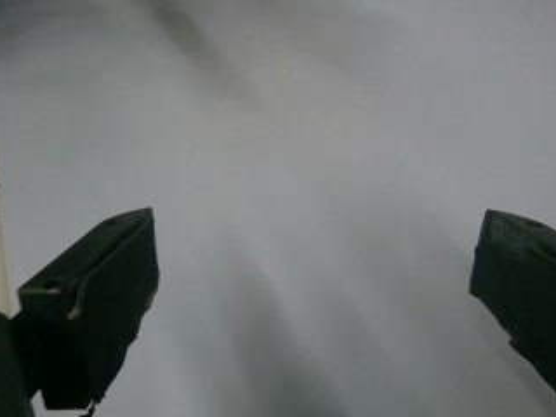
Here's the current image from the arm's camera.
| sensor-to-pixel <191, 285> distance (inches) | 6.3 |
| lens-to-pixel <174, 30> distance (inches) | 11.2 |
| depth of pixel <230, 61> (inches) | 9.9 |
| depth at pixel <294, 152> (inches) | 7.7 |
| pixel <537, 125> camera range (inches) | 7.3 |
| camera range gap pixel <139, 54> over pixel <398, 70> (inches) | 1.9 |
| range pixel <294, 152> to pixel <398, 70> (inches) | 3.4 |
